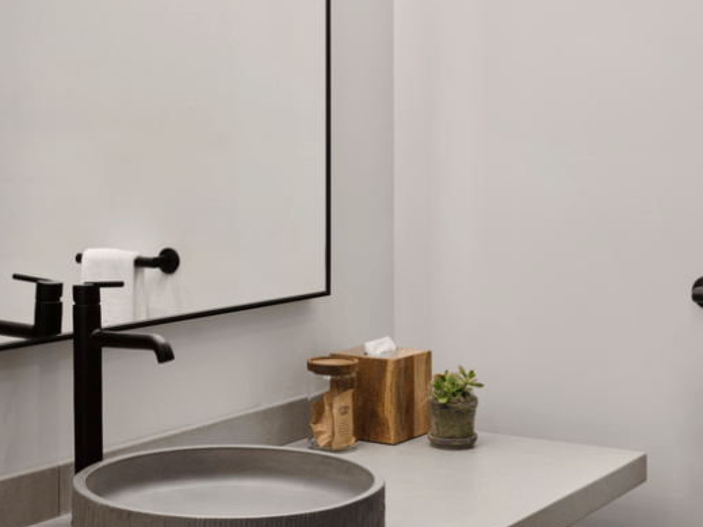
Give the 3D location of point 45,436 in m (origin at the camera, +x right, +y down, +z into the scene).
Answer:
(-0.43, 0.24, 1.37)

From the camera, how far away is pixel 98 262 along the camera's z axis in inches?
55.1

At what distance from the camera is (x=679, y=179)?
178 cm

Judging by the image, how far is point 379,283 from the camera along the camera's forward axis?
207 cm

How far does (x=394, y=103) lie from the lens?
6.86 ft

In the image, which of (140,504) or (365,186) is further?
(365,186)

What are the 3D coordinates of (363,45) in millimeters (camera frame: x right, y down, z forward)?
(24, -436, 1988)

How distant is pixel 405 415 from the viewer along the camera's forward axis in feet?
5.93

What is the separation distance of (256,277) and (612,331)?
671 mm

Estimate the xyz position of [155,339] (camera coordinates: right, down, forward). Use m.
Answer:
(-0.24, 0.09, 1.20)

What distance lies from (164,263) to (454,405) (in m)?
0.57

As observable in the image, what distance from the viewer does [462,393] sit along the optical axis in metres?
1.76

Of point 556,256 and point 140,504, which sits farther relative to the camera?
point 556,256

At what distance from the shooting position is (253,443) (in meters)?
1.75

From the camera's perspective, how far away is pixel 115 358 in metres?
1.48

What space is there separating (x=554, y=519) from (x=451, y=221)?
737 millimetres

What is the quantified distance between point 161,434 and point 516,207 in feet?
2.73

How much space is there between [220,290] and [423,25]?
76 cm

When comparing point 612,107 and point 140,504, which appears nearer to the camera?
point 140,504

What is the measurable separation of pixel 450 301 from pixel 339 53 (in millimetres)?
551

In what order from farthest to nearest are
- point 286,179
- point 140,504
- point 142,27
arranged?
point 286,179 > point 142,27 > point 140,504

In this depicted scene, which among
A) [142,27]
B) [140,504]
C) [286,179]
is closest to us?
[140,504]

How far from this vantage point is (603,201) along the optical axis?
1863 mm
